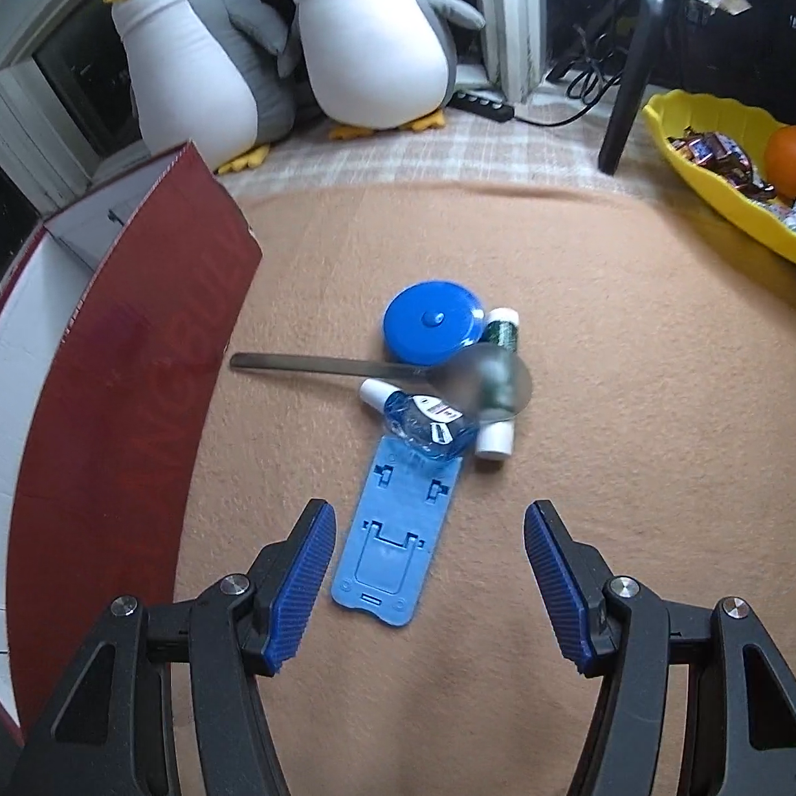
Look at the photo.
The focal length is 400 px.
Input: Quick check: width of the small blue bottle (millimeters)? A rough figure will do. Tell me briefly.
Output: The small blue bottle is approximately 21 mm in width.
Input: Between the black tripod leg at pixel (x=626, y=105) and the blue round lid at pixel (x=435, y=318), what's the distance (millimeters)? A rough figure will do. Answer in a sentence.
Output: The actual distance between the black tripod leg at pixel (x=626, y=105) and the blue round lid at pixel (x=435, y=318) is close to 217 mm.
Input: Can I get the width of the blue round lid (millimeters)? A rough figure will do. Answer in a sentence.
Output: The real width of the blue round lid is roughly 49 mm.
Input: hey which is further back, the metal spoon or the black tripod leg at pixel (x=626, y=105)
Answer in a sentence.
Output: Between the metal spoon and the black tripod leg at pixel (x=626, y=105), the greater distance from the camera belongs to the black tripod leg.
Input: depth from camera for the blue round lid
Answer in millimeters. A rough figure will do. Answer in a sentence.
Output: Along the camera's viewing axis, the blue round lid is 188 mm out.
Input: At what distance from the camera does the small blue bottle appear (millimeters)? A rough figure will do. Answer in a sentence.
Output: The small blue bottle lies at roughly 160 mm from the camera.
